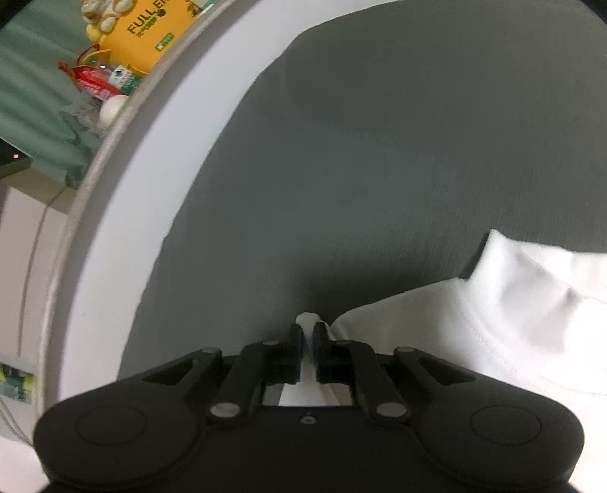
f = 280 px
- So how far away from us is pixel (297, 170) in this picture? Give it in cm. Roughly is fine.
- 24 centimetres
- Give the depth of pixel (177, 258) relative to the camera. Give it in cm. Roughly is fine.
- 34 centimetres
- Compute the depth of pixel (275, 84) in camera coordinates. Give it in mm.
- 362 millimetres
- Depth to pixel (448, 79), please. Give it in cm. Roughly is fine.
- 17 centimetres
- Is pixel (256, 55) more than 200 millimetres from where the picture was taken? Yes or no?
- yes
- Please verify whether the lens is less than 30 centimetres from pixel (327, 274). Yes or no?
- yes
